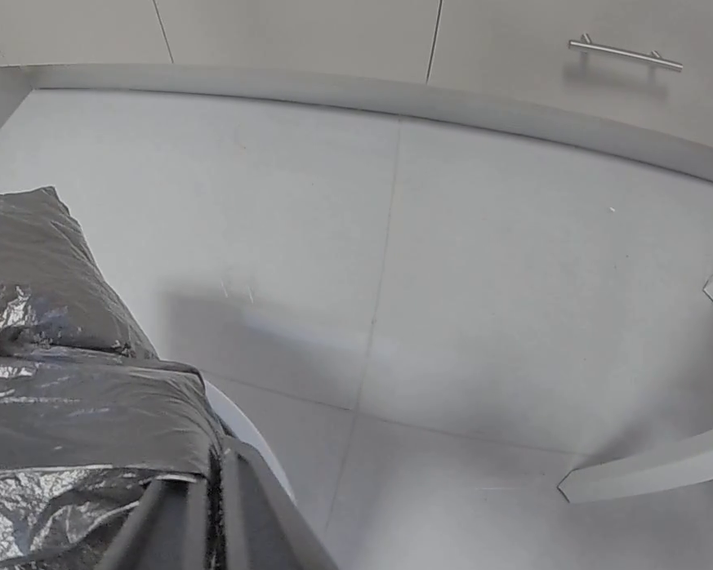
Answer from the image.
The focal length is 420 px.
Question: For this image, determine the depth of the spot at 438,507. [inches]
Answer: 17.2 in

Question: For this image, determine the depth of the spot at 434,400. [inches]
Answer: 19.1 in

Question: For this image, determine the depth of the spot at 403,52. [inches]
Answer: 20.2 in

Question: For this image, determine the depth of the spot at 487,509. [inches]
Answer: 17.4 in

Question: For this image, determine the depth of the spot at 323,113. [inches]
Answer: 26.4 in

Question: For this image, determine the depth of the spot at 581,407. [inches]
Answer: 19.6 in

